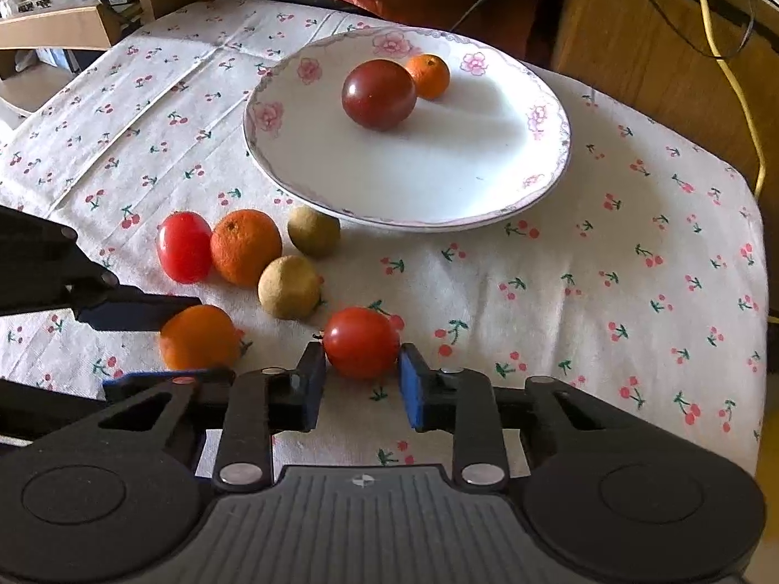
- Which of the mandarin at (429, 70) or the orange at (247, 241) is the shorter distance from the camera? Reply in plain English.
- the orange
- What does the tan round fruit at (290, 281) measure across? Reply in plain English.
- Around 1.0 in across.
- Out of the white flowered plate and the tan round fruit at (290, 281), which one is the farther away? Reply in plain English.
- The white flowered plate is farther.
